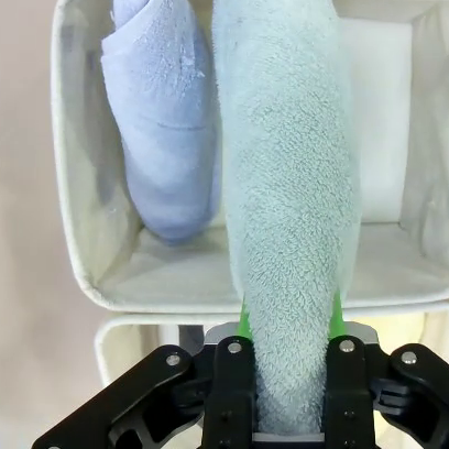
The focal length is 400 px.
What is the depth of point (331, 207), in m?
0.128
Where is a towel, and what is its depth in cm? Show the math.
Position in the image: (291, 165)
Opposite edges: (226, 206), (359, 196)
Span in the image = √((359 - 226)² + (206 - 196)²) = 133 px
Real span ≈ 4.7 cm
Depth = focal length × real span / span in the image = 400 × 4.7 / 133 = 14.1 cm
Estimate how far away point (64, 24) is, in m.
0.197
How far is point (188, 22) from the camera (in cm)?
19.7
